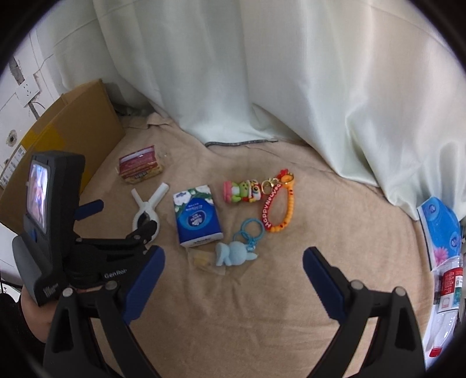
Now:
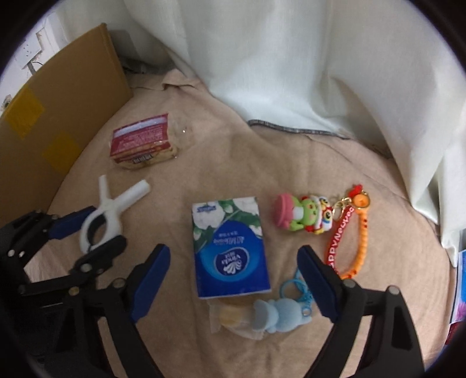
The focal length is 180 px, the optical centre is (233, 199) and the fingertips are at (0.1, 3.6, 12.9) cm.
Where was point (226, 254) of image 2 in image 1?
[193, 215]
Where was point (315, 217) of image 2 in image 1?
[247, 190]
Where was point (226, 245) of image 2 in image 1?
[192, 211]
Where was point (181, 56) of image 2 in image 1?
[157, 104]
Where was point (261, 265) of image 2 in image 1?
[213, 218]
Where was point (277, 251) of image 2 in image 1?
[227, 215]
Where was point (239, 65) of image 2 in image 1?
[197, 107]
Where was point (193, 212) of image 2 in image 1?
[174, 198]
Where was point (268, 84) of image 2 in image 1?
[218, 116]
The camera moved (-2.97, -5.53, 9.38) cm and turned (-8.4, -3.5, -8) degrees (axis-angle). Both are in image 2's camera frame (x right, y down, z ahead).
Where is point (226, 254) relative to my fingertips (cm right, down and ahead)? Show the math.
In image 1: (193, 215)
Lens distortion: small
With the camera's turn undone = (193, 215) rotated by (8.4, 3.5, 8) degrees = (204, 184)
Disparity in y = 184 − 254 = -70 px
Pixels from centre = 184 − 199 = -15 px
Depth = (focal length × move down − pixels from centre × move ahead) ÷ disparity = (180 × (-5.53) − (-15) × 9.38) ÷ (-70) = (-995.4 − (-140.7)) ÷ (-70) = -854.7 ÷ (-70) = 12.2 cm
Right of the camera ≈ -0.4 cm
Down from the camera ≈ 3.9 cm
From the fingertips = (right, down, depth) − fingertips = (-0.4, 3.9, 12.2) − (0.1, 3.6, 12.9) = (-0.5, 0.3, -0.7) cm
Between the fingers? yes
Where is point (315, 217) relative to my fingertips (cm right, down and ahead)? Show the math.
In image 1: (247, 190)
Lens distortion: too large to triangulate
Estimated depth ≈ 13.3 cm
Right of the camera ≈ 6.6 cm
Down from the camera ≈ 1.4 cm
From the fingertips = (right, down, depth) − fingertips = (6.6, 1.4, 13.3) − (0.1, 3.6, 12.9) = (6.5, -2.2, 0.4) cm
Between the fingers? no
